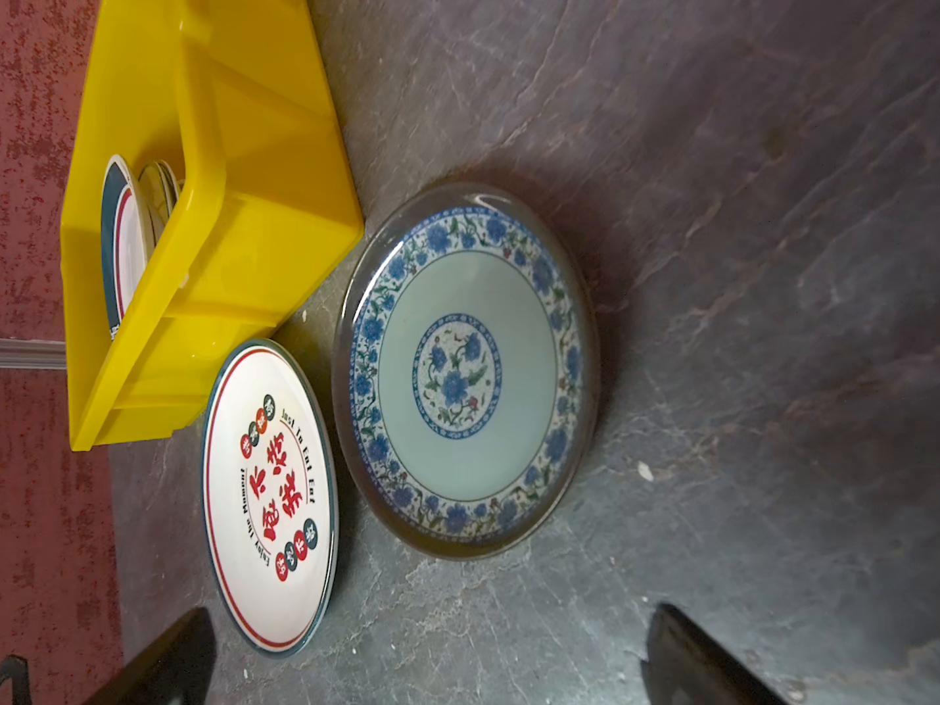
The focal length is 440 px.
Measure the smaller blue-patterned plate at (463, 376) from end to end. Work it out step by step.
Actual span ≈ 14.5 cm
Endpoints: (443, 555), (490, 188)
Span in pixels = √((490 - 443)² + (555 - 188)²) = 370 px
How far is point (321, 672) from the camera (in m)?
0.29
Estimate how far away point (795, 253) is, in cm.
12.3
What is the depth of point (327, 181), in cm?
24.5
